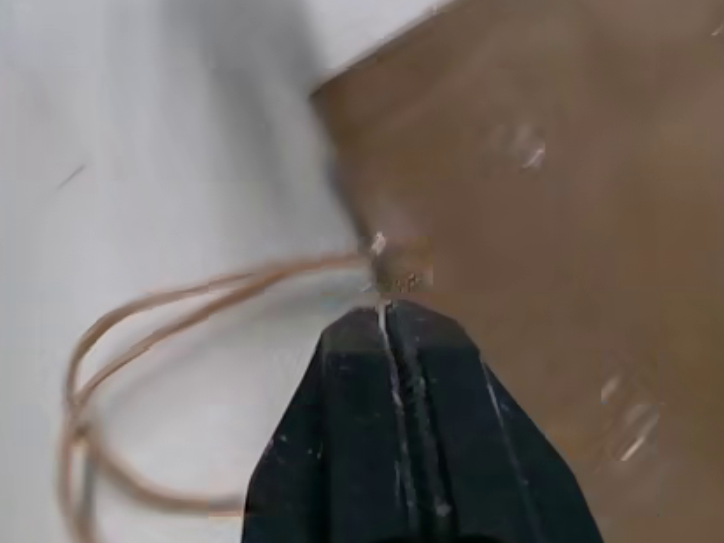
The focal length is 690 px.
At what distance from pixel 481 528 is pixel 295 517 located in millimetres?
16

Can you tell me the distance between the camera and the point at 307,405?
7.5 cm

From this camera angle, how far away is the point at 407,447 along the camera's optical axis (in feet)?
0.216

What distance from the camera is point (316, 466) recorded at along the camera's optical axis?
6.7 cm

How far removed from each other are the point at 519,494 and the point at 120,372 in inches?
6.26

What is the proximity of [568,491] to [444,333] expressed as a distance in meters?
0.022

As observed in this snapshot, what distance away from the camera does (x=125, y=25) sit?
0.939 feet

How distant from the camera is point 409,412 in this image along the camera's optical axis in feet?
0.226

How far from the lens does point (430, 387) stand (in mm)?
71

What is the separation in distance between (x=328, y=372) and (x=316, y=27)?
250mm

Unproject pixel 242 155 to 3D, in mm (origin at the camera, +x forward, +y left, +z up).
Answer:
(253, 44, 43)

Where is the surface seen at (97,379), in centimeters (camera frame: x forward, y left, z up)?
(19.5, 7.7, -3.1)

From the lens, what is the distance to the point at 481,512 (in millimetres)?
60

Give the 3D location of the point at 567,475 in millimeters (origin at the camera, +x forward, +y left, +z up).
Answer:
(67, -19, -19)

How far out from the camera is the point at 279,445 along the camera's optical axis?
0.228 ft

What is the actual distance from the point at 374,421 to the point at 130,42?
25.9 cm

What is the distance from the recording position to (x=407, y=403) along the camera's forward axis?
70mm
